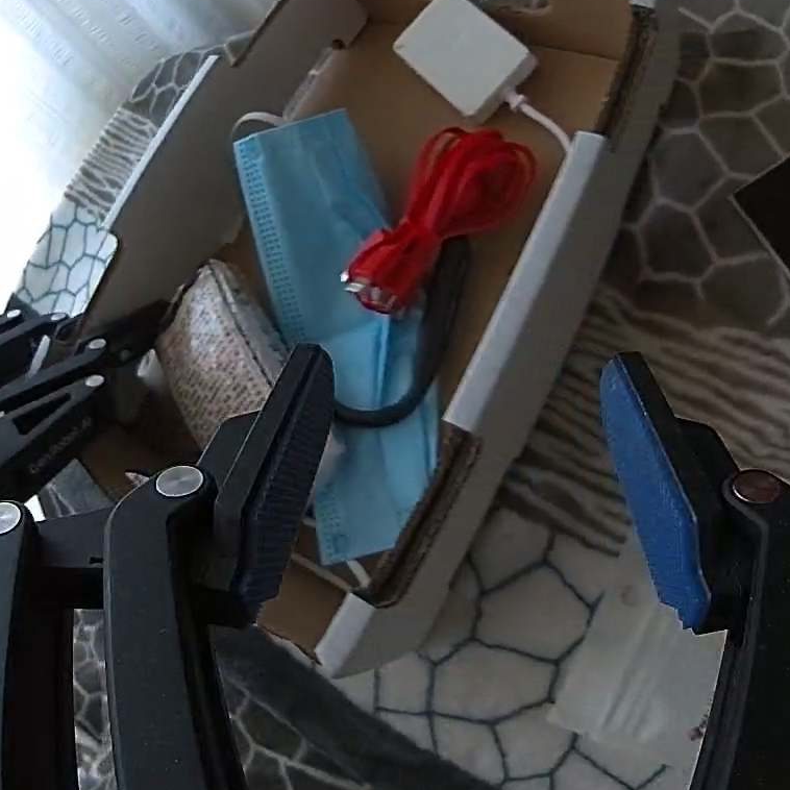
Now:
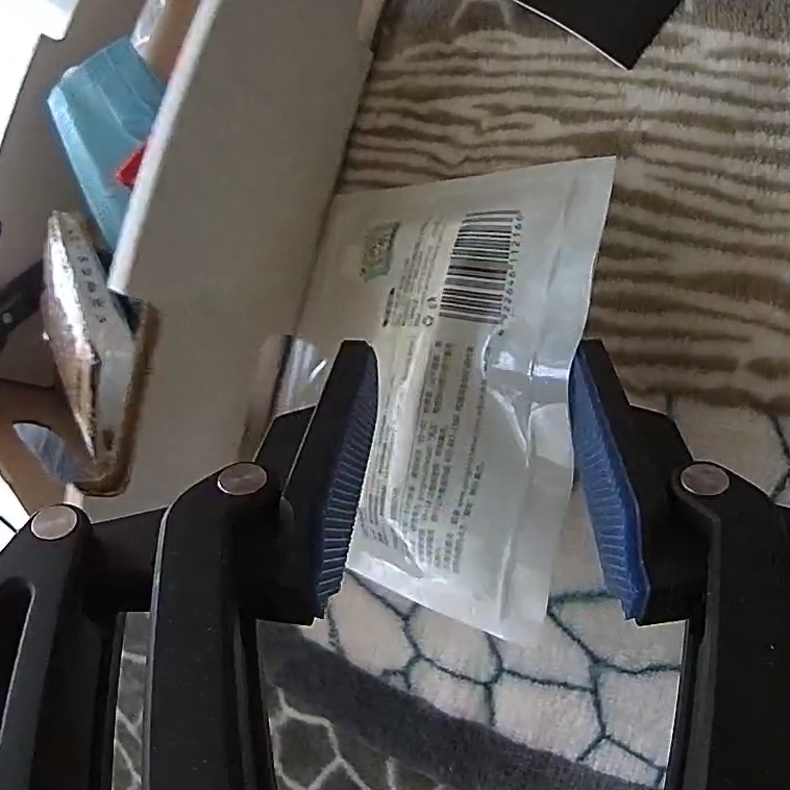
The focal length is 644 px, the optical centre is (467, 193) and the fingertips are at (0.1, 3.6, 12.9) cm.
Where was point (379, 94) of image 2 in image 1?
[692, 362]
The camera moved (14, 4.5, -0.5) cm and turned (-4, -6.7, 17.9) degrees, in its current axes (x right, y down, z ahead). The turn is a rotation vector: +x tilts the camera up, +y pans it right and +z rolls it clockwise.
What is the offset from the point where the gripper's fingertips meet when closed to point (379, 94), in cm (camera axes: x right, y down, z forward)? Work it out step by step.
In image 1: (692, 362)
Lens distortion: significant, but it mostly cancels in the depth
Without the rotation = (692, 362) rotated by (4, 6.7, -17.9) degrees = (813, 231)
Disparity in x = 813 - 379 = 434 px
Pixels from centre = 813 - 467 = 346 px
Depth = (focal length * move right - pixels from centre * move ahead) / disparity = (644 * 14 - 346 * (-0.5)) / 434 = (9016 - (-173)) / 434 = 9189 / 434 = 21.2 cm
Right of the camera = (x - centre x) * depth / focal length = (379 - 467) * 21.2 / 644 = -2.9 cm
Down from the camera = (y - centre y) * depth / focal length = (94 - 193) * 21.2 / 644 = -3.3 cm
From the fingertips = (right, down, depth) - fingertips = (-2.9, -3.3, 21.2) - (0.1, 3.6, 12.9) = (-3.0, -6.9, 8.3) cm
Between the fingers? no
